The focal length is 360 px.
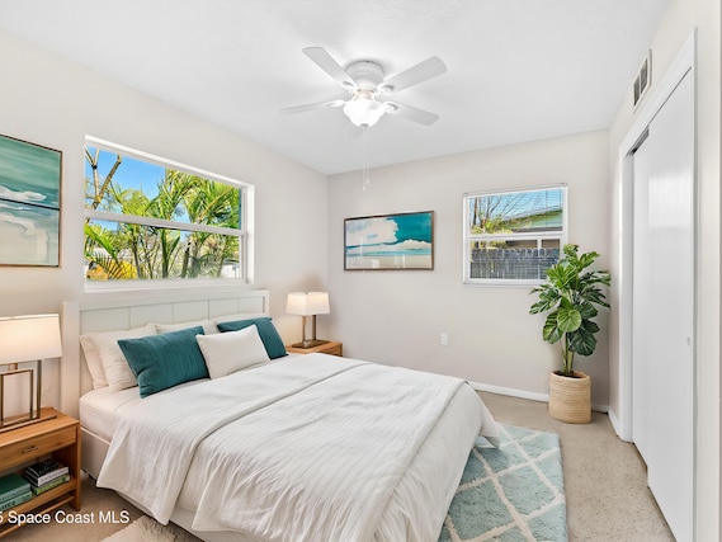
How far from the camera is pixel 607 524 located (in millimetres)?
1896

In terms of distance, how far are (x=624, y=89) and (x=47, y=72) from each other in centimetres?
386

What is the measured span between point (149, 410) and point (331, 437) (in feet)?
3.43

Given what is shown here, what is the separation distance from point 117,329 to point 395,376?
6.55ft

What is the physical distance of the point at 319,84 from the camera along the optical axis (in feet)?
8.44

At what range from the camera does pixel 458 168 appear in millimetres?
4049

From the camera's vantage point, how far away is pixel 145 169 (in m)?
2.98

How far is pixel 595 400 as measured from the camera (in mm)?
3405

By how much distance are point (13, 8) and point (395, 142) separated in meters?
2.84

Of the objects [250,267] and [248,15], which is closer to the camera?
[248,15]

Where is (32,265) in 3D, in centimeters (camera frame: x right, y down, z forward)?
(-197, -3, 220)

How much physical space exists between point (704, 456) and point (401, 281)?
10.4ft

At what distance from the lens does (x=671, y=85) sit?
5.72 ft

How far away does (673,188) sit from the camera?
5.99ft

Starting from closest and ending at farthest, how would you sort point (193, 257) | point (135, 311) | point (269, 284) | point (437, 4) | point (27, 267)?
point (437, 4) < point (27, 267) < point (135, 311) < point (193, 257) < point (269, 284)

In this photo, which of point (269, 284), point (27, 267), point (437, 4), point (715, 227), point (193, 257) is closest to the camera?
point (715, 227)

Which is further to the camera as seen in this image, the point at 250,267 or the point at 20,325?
the point at 250,267

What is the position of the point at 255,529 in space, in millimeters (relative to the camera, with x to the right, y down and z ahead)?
(-408, 1002, 1414)

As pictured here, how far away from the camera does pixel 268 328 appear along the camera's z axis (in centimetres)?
331

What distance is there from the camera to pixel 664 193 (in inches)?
77.4

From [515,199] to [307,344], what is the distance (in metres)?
2.74

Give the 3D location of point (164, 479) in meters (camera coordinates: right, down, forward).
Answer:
(-0.92, 0.97, 1.70)

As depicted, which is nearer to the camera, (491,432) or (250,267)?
(491,432)
